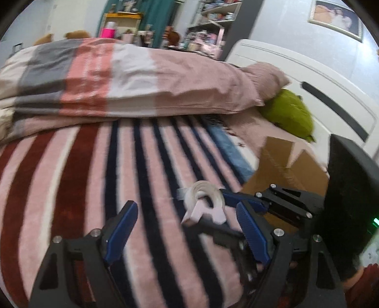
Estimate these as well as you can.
the plush blanket at (73, 172) depth (from camera):
24.9 cm
farther item, the green cushion at (289, 116) vs the folded duvet at (120, 79):
the green cushion
lens-to-point (201, 167) distance:
39.5 cm
closest between point (163, 61) and point (177, 39):
point (163, 61)
viewer distance to point (151, 201):
27.3 cm
more distant of point (104, 259) / point (187, 84):
point (187, 84)
